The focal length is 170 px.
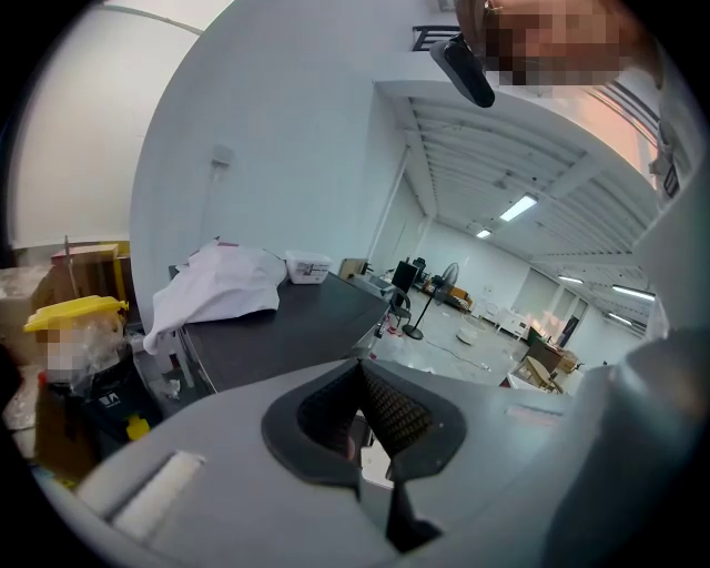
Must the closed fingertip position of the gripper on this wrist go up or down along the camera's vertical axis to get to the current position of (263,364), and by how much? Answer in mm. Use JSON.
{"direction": "down", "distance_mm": 82}

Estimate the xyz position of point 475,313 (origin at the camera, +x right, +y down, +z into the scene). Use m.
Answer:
(3.732, 1.130, 4.646)

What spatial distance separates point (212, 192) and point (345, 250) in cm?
132.3

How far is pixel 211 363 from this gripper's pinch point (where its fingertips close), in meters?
0.24

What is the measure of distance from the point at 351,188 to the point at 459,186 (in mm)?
2624

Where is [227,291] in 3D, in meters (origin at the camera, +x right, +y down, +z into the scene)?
(-0.240, 0.024, 0.261)

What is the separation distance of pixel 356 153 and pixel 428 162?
1924 mm

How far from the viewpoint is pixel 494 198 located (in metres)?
2.41

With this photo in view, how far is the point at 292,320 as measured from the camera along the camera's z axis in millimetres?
355

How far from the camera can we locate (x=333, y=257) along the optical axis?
165.5 centimetres

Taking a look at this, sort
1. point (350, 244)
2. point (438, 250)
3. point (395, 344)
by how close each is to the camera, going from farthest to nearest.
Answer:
point (438, 250) → point (350, 244) → point (395, 344)

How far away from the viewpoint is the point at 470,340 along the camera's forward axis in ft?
9.69

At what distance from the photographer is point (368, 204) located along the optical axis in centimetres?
176.8

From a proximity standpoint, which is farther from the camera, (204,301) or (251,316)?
(251,316)

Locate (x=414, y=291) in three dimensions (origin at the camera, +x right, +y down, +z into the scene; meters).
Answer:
(1.808, 0.423, 5.238)

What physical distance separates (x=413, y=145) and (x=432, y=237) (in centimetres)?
349.9

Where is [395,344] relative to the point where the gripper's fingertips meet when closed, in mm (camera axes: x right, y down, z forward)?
(297, 495, 1195)

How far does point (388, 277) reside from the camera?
4010 millimetres

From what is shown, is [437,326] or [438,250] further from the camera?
[438,250]

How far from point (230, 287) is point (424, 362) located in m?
2.45

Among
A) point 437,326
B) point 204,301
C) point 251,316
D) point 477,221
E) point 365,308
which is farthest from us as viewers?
point 477,221

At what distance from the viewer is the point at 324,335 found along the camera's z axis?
347 millimetres

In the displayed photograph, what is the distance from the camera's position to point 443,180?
280.0 cm

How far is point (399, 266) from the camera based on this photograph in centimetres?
324.4

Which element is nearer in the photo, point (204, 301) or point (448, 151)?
point (204, 301)

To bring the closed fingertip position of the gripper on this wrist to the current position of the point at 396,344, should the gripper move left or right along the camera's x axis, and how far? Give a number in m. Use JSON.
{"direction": "right", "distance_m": 0.307}

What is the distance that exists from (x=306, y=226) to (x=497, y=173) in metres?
2.65
